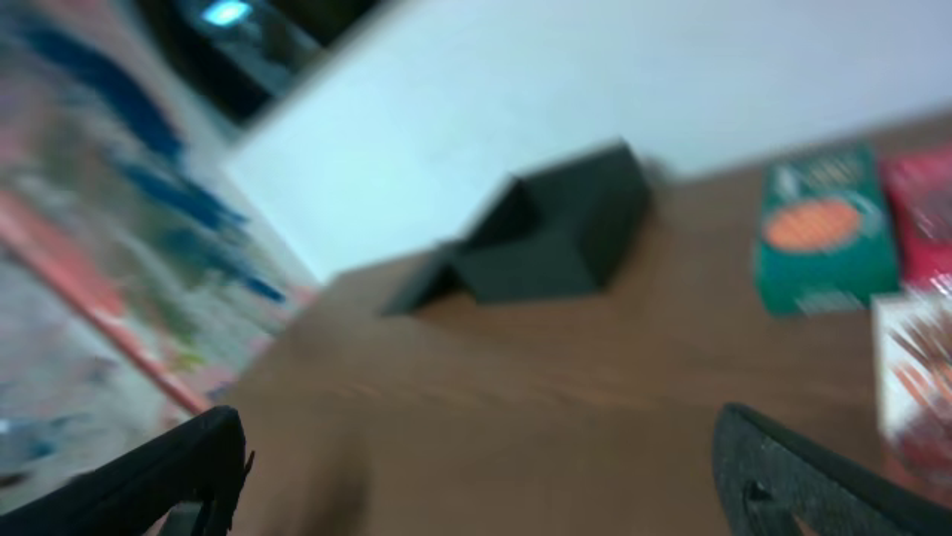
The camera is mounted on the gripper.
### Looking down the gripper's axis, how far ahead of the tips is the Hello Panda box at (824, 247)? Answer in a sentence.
Measured along the approach axis, the fingertips are short of the Hello Panda box at (824, 247) by 23.5 centimeters.

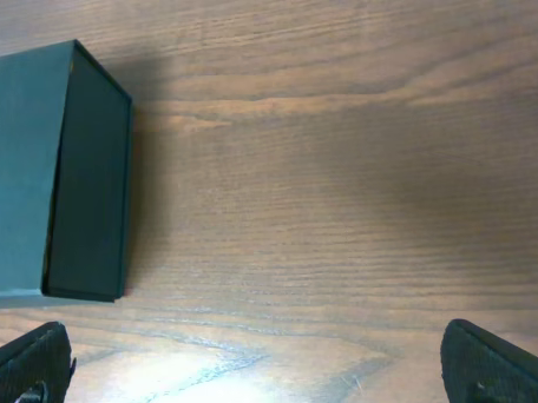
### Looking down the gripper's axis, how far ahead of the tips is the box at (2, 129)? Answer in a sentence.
Measured along the approach axis, the fingertips are short of the box at (2, 129) by 18.5 centimeters.

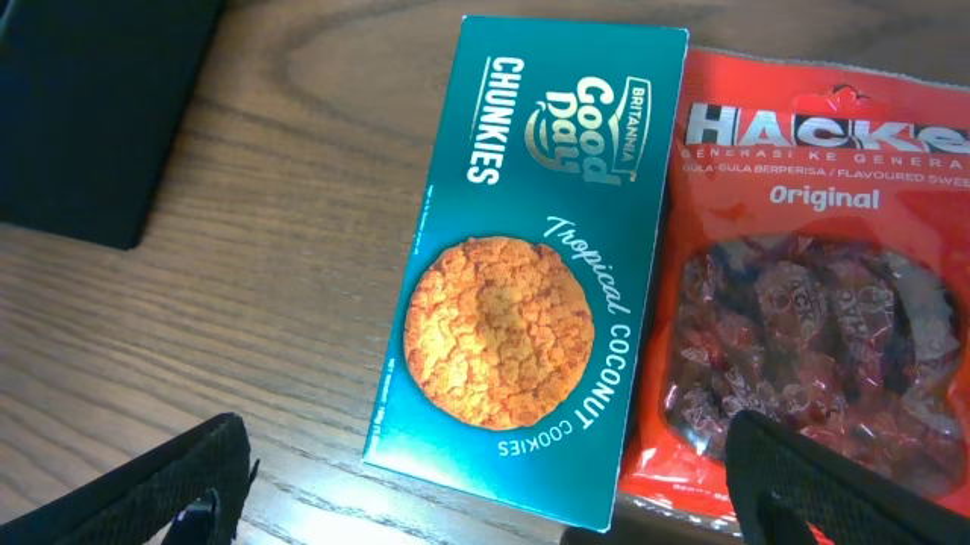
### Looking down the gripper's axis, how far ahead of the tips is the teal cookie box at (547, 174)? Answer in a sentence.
Measured along the approach axis, the fingertips are short of the teal cookie box at (547, 174) by 8.8 centimeters.

